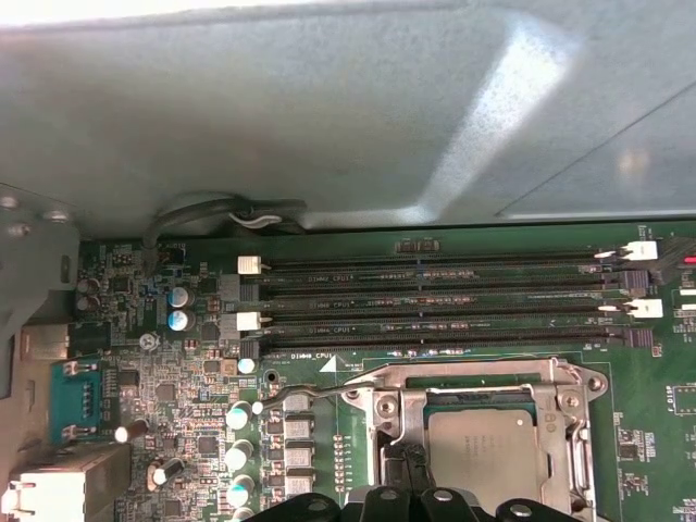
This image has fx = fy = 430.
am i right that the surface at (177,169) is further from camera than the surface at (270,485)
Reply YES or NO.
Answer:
NO
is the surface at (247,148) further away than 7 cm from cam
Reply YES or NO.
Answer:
YES
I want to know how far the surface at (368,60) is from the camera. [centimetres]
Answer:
Approx. 6.1 cm
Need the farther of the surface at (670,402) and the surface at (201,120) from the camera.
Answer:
The surface at (670,402)
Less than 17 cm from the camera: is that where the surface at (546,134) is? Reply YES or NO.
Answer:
YES
